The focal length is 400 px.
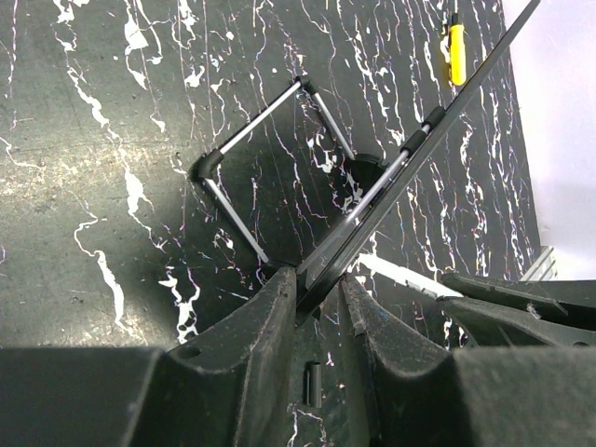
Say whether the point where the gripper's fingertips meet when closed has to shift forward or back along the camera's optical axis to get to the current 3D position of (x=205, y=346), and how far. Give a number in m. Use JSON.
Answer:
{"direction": "back", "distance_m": 0.071}

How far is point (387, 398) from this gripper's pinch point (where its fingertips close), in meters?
0.097

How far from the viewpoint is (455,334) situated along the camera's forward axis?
0.560 metres

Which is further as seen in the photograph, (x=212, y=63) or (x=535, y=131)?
(x=535, y=131)

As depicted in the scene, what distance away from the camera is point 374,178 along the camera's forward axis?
0.429 metres

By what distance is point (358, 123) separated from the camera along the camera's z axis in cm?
43.7

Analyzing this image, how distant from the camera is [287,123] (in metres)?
0.374

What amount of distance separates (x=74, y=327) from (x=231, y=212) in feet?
0.444

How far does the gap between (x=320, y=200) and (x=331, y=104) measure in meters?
0.100

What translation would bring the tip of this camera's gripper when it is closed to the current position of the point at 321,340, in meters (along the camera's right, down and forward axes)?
(0.017, 0.096, 0.245)

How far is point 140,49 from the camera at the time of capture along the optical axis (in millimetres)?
291

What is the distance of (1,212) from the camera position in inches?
9.39

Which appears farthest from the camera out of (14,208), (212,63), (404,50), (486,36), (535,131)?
(535,131)

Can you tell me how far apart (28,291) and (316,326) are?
0.237 m

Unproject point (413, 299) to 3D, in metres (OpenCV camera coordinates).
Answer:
(0.146, 0.095, 0.496)

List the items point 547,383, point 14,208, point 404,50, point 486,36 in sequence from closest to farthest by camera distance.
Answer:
point 547,383 → point 14,208 → point 404,50 → point 486,36

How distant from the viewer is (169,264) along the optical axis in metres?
0.300

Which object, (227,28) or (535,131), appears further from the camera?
(535,131)

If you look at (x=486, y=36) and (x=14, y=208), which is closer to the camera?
(x=14, y=208)

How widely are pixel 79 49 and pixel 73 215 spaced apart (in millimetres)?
107

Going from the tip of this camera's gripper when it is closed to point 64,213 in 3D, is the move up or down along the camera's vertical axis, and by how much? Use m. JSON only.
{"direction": "up", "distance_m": 0.025}

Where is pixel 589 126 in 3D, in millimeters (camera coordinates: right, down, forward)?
(524, -175, 687)

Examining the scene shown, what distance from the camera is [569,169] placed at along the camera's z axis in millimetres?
734

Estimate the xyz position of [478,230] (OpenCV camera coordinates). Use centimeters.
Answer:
(28.2, 1.1, 61.2)

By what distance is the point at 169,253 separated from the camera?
30.0 cm

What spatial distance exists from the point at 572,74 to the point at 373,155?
19.82 inches

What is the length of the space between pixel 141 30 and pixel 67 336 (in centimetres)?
21.3
